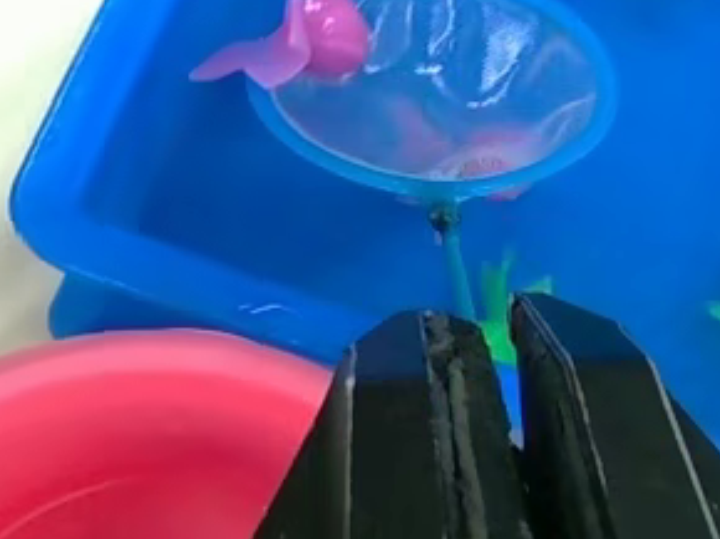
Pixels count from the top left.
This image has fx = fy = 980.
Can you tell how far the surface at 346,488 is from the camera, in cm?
I'd say 6.6 cm.
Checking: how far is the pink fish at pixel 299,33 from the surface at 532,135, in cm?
I'd say 5.3 cm.
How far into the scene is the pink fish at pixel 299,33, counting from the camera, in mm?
Estimated at 203 mm.
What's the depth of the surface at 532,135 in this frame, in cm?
Estimated at 20.1 cm.
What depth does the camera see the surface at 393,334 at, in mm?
87 mm or so.
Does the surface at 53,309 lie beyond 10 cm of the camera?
yes
